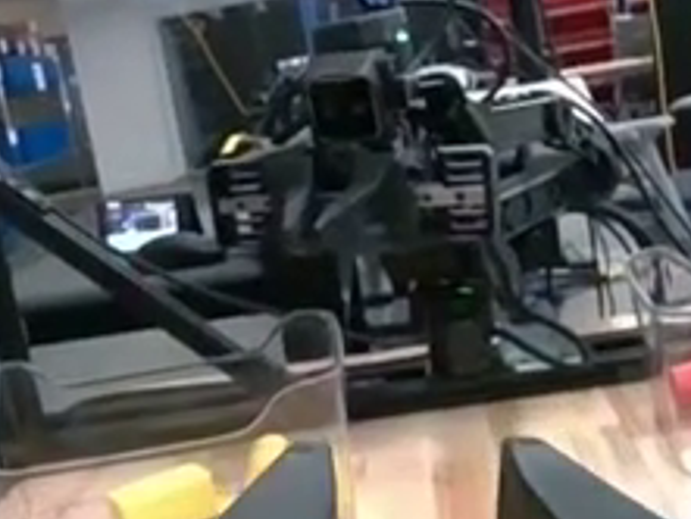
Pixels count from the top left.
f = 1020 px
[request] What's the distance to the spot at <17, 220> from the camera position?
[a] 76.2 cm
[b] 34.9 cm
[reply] [a]
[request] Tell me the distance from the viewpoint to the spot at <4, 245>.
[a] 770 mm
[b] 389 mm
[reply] [a]
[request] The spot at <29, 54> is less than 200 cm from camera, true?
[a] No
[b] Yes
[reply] [a]
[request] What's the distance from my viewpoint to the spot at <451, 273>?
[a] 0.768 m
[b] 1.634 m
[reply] [a]
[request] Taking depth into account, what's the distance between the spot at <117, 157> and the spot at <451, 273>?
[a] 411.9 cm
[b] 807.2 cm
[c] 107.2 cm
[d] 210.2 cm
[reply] [a]
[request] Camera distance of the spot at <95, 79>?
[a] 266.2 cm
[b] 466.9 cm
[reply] [b]
